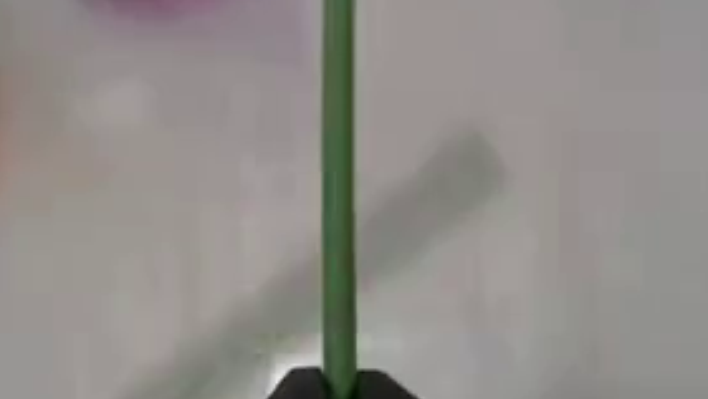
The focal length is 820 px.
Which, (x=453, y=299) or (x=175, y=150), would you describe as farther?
(x=175, y=150)

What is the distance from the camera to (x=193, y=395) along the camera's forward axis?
201mm

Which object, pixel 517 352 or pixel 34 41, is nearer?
pixel 517 352

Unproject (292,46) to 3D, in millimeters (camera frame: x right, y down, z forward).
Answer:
(-17, -41, 225)

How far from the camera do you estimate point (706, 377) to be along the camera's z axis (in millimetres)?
183

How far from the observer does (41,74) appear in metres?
0.238

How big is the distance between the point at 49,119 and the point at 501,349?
0.142 metres

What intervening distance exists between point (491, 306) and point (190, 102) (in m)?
0.098

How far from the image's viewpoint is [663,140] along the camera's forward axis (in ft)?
0.657

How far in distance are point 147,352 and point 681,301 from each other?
5.05 inches

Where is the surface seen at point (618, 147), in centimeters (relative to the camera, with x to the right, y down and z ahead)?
(6.1, -1.2, 20.1)

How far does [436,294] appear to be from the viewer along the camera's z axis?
198 millimetres

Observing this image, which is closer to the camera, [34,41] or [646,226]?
[646,226]

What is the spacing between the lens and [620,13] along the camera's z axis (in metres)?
0.211

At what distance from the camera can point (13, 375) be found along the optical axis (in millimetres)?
211

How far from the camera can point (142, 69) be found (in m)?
0.232

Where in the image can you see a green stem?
(337, 112)

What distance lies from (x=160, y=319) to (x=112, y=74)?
0.074 m
